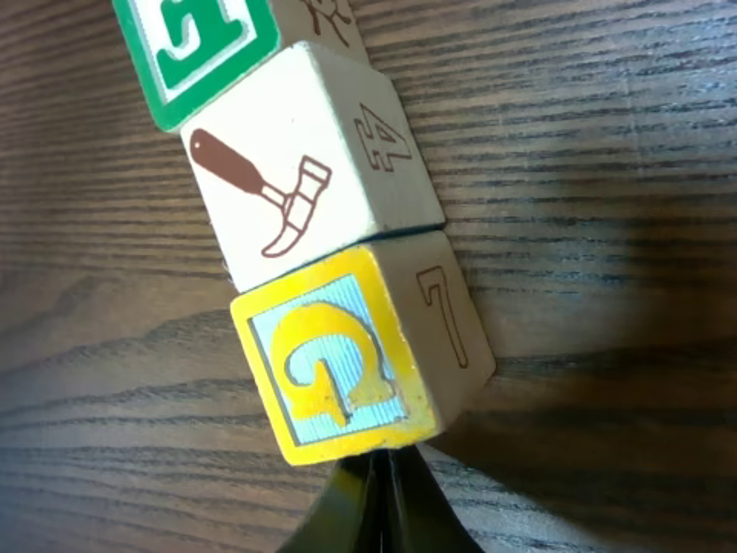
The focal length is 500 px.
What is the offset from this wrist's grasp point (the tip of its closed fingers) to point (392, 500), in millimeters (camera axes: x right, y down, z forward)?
(1, -3, -26)

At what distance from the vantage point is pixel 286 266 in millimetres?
77

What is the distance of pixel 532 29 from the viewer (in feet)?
0.27

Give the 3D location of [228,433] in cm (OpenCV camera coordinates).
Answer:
(-3.7, 4.2, 13.2)

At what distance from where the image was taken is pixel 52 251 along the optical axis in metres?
0.16

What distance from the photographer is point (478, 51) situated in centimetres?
8.8

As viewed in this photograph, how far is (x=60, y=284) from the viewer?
0.16m

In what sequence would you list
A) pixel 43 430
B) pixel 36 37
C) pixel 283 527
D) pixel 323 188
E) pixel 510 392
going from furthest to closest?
1. pixel 43 430
2. pixel 36 37
3. pixel 283 527
4. pixel 510 392
5. pixel 323 188

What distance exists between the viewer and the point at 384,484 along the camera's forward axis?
7.6 centimetres

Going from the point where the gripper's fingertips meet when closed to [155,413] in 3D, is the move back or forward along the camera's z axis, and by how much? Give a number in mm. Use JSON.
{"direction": "forward", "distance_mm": 50}

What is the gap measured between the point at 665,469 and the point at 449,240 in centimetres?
5.5

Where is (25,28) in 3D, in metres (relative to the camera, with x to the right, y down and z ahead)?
(-0.103, -0.075, 0.150)

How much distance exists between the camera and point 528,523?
0.10 m

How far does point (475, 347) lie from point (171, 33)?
0.07 metres

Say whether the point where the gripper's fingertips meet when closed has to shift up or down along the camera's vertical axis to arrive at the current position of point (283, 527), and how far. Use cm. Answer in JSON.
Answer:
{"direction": "down", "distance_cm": 3.0}

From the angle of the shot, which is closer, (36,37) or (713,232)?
(713,232)

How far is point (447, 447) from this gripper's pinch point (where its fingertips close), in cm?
1.6

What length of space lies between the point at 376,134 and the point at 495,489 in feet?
0.24

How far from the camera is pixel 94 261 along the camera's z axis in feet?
0.49

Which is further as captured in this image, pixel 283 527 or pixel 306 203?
pixel 283 527

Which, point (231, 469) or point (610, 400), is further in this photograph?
point (231, 469)

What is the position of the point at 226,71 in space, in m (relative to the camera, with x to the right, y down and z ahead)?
(-0.022, -0.031, 0.076)

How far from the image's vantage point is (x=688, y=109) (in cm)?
7.5

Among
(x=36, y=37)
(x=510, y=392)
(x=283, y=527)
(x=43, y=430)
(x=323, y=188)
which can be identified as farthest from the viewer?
(x=43, y=430)

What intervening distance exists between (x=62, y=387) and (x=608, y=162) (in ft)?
0.57

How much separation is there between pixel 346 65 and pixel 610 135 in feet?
0.15
